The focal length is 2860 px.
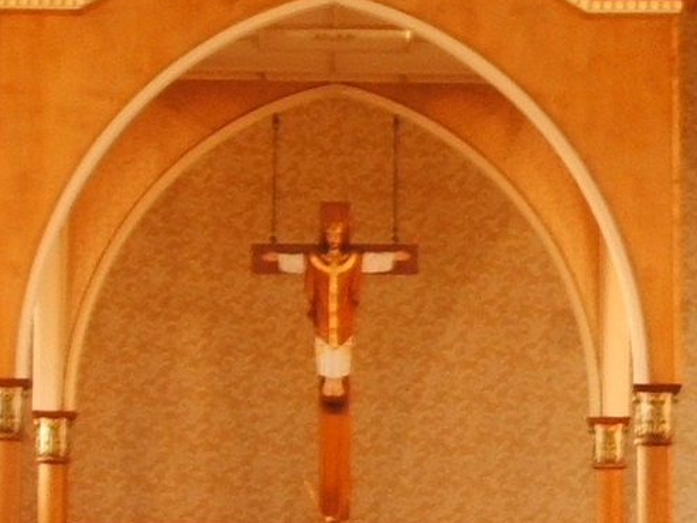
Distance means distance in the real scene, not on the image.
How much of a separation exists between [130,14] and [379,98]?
3035mm

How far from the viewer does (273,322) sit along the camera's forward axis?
19989 mm

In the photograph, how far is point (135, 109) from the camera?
14826 millimetres

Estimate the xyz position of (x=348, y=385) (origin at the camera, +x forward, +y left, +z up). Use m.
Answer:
(17.08, 0.00, -0.74)

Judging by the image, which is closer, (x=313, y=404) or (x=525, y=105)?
(x=525, y=105)

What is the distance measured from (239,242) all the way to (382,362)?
130cm

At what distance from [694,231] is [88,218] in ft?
14.5

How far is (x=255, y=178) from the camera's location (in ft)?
65.6

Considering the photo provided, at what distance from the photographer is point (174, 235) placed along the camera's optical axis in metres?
20.0

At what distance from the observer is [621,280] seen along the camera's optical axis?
14929mm

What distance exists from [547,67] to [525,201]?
2682mm

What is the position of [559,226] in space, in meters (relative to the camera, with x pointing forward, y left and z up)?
(17.51, -1.29, 0.21)

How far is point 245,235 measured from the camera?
20.0 m

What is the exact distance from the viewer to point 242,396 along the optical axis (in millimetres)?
19882

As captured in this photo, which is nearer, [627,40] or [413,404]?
[627,40]

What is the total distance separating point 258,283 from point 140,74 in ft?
17.3

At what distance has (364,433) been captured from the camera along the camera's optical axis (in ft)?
65.3

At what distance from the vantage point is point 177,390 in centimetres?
1985

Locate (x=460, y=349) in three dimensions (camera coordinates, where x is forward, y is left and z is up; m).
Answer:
(19.98, -0.78, -0.62)

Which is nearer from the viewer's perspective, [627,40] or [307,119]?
[627,40]

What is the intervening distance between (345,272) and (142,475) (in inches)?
135
